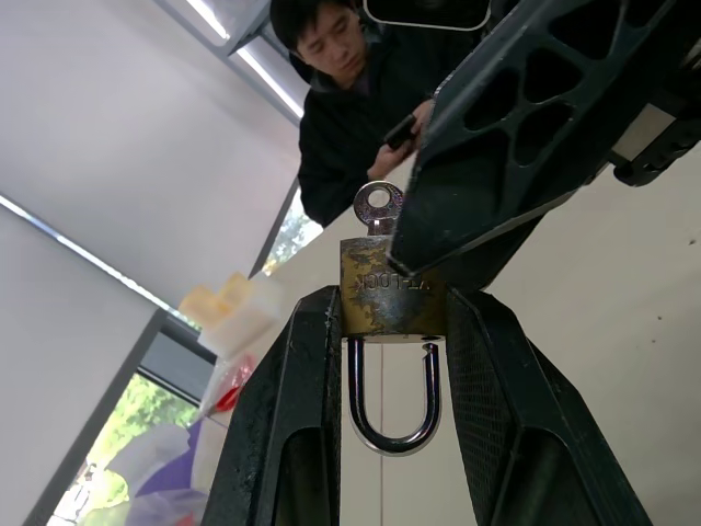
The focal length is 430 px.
camera to the spot at pixel x=501, y=184 distance pls -> approximately 70 mm
camera to the spot at pixel x=207, y=292 distance pls -> approximately 657 mm
camera to the spot at pixel x=335, y=106 distance pls -> approximately 1025 mm
camera to the spot at pixel x=369, y=92 distance pls -> approximately 976 mm
camera to the spot at pixel x=415, y=252 distance pls -> approximately 86 mm
camera to the spot at pixel x=21, y=191 distance pls -> approximately 863 mm
